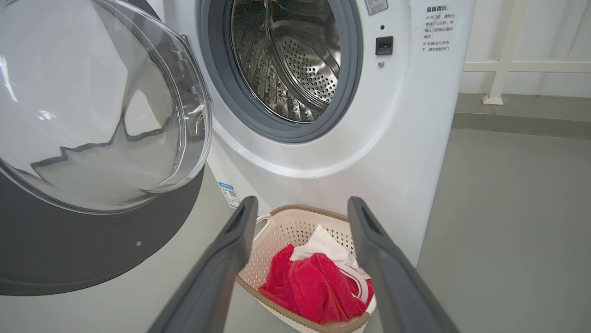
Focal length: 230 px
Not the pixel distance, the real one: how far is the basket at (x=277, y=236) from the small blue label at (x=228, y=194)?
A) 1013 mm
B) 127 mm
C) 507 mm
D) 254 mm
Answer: D
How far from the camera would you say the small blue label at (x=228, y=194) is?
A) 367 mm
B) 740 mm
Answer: B
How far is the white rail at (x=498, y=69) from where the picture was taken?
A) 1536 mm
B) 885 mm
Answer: B
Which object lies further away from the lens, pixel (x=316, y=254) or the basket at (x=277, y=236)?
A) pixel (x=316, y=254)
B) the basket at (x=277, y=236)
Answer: B
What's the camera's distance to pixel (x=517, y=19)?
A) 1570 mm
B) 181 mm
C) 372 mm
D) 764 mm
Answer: D
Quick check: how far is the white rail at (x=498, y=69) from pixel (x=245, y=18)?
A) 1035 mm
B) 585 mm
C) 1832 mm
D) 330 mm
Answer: A
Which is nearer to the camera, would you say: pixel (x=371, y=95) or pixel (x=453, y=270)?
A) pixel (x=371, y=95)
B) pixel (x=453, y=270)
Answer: A
